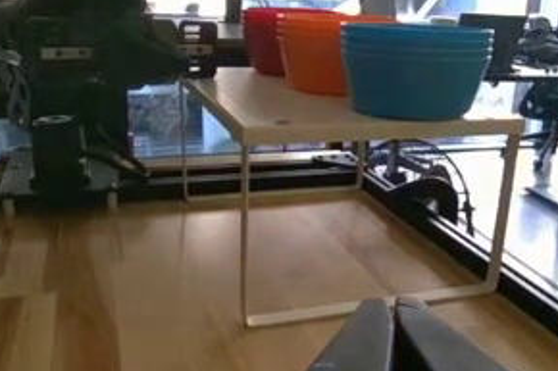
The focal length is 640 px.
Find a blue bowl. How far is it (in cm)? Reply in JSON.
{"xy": [405, 89], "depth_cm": 47.2}
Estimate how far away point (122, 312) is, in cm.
49.5
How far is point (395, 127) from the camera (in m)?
0.46
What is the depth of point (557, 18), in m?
3.80
